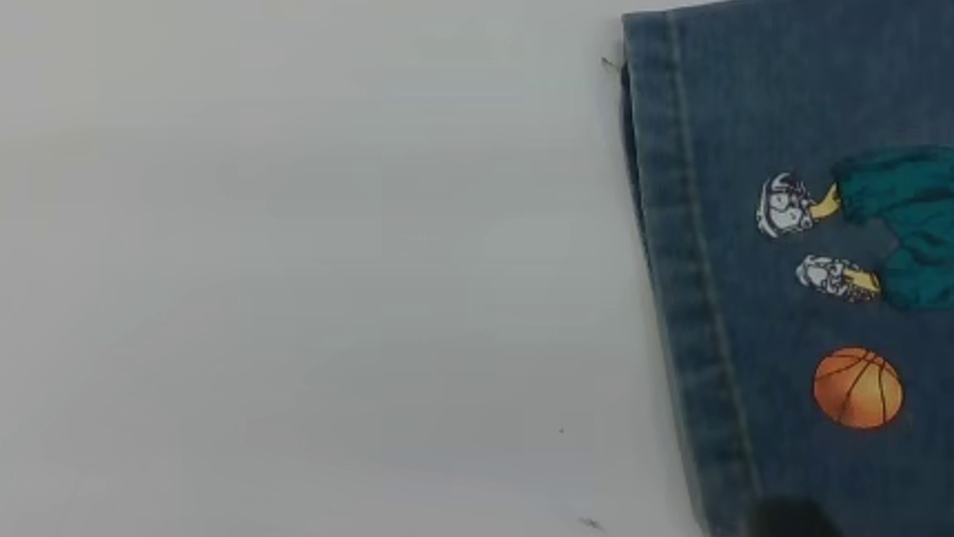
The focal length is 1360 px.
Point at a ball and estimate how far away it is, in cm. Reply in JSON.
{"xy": [857, 384], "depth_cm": 43.2}
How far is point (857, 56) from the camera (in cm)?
48.9
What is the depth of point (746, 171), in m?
0.469
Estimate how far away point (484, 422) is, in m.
0.440
